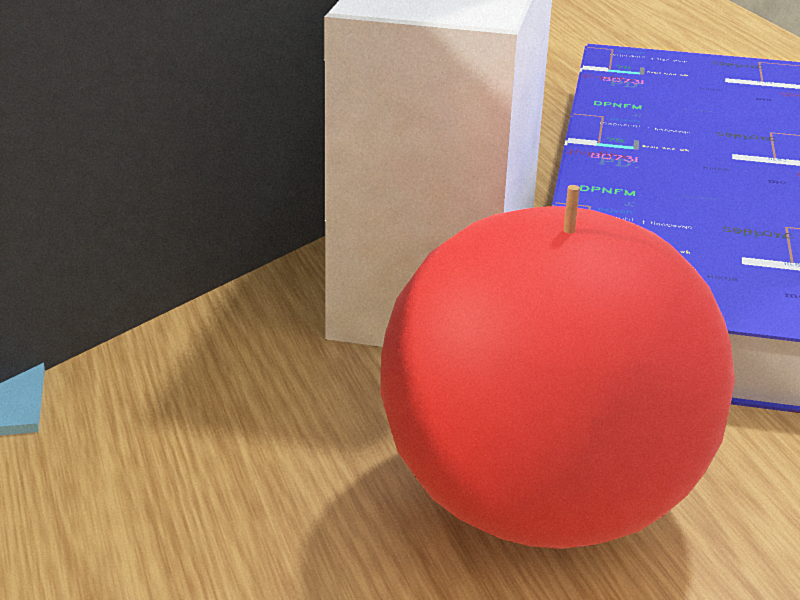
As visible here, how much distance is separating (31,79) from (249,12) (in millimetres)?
75

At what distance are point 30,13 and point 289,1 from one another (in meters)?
0.090

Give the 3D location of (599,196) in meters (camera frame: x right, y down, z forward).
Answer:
(0.064, -0.033, 0.403)

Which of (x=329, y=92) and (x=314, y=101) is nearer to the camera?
(x=329, y=92)

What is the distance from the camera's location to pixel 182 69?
350 mm

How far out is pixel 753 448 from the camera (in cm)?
32.7

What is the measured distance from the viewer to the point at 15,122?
0.313 m

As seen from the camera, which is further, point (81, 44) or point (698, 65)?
point (698, 65)

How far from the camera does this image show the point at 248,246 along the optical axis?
0.396 metres

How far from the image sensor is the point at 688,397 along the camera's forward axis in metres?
0.256

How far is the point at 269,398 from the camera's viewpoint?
0.340 m

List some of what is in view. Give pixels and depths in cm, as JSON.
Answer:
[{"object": "box", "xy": [422, 138], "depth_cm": 32.9}]

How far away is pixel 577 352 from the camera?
0.817ft

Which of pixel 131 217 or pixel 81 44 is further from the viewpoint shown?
pixel 131 217

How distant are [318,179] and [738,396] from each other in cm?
15.2

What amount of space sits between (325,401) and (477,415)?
93 mm

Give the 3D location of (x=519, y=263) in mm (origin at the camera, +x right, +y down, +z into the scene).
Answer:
(25, -8, 260)

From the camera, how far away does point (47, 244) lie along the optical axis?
1.097 ft
